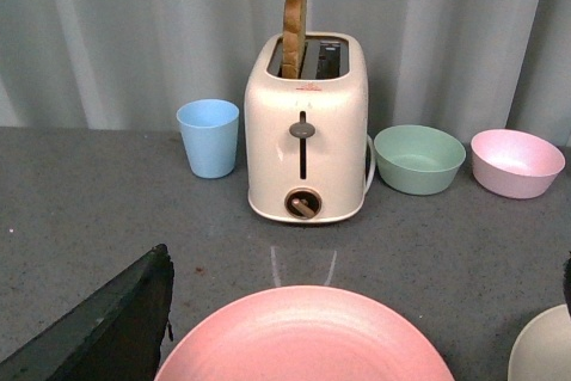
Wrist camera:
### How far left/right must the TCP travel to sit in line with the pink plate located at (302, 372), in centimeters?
My estimate is 2.7 cm to the left.

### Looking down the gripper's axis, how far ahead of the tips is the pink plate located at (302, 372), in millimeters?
Close to 175 mm.

